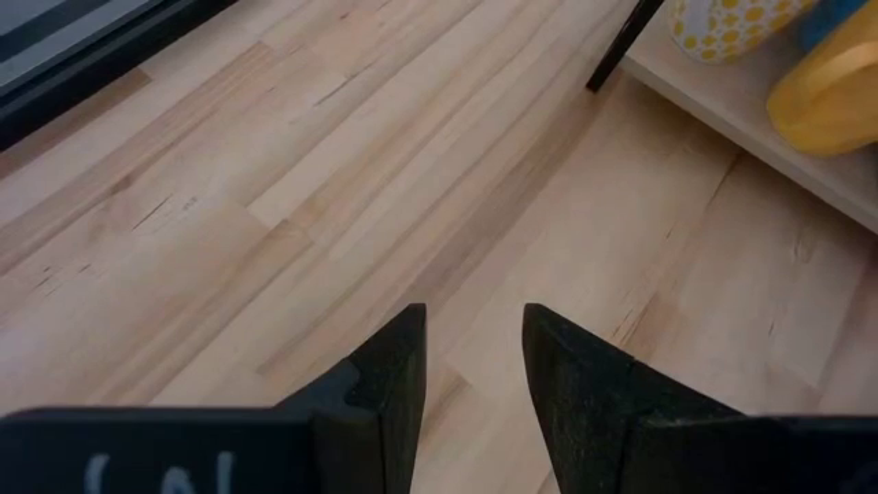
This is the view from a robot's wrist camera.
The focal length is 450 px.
What is the forward (approach-axis) distance from the jaw tips to the patterned cream mug, in m?
0.253 m
is the patterned cream mug more right than the gripper fingers
Write 1 for yes and 0 for no.
1
